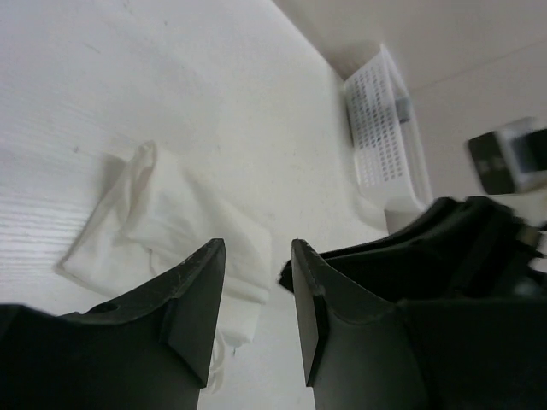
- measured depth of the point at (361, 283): 18.0 centimeters
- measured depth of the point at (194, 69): 34.4 centimeters
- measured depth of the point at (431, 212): 21.4 centimeters
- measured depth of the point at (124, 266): 23.4 centimeters
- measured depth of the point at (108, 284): 22.3 centimeters
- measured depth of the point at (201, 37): 36.5 centimeters
